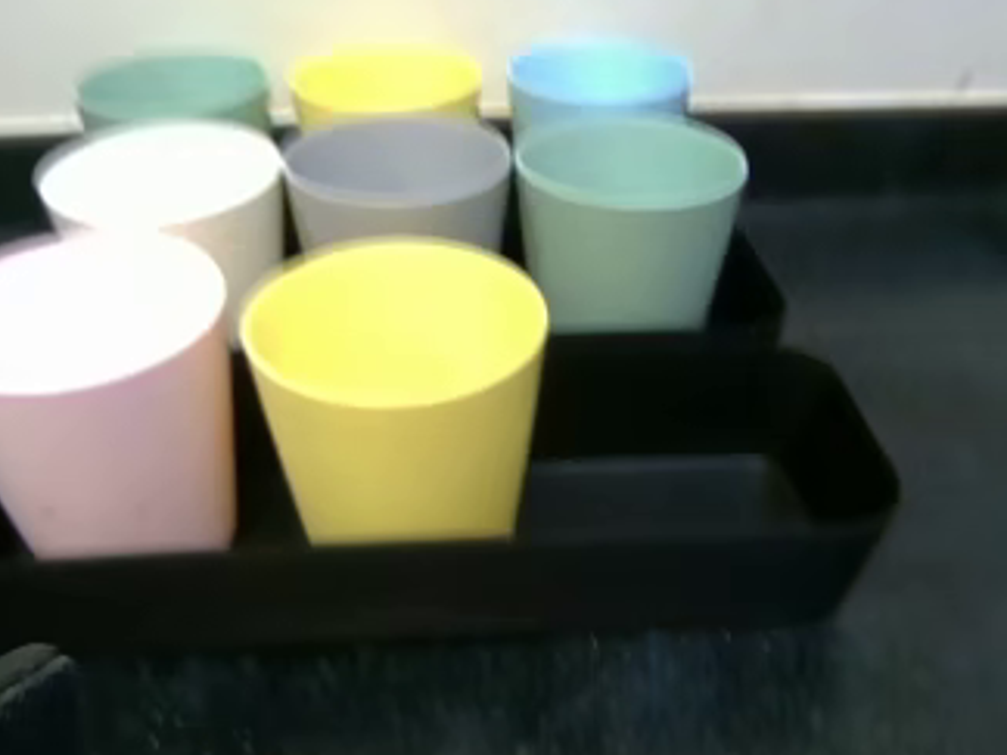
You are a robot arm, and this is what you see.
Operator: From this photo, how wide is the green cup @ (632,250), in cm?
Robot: 6.7 centimeters
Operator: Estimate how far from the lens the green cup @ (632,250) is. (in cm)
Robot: 31.4 centimeters
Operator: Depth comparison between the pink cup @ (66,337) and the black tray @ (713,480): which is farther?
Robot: The black tray
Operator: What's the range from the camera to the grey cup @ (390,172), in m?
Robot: 0.357 meters
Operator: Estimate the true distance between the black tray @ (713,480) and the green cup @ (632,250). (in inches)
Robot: 3.2 inches
